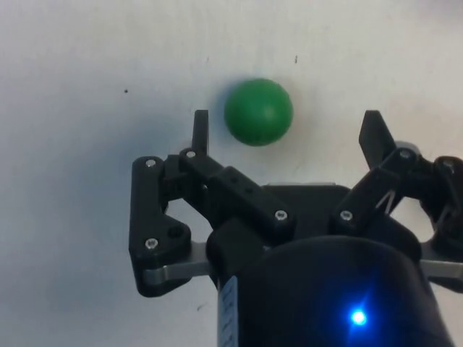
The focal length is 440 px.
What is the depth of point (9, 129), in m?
0.299
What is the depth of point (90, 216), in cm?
34.8
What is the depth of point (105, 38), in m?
0.270
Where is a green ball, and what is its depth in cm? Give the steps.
Location: (258, 111)
Edges: (223, 112), (293, 112)
Apparent size = 293 − 223 = 70 px
True size ≈ 4.4 cm
Depth = focal length × true size ÷ apparent size = 440 × 4.4 ÷ 70 = 27.7 cm
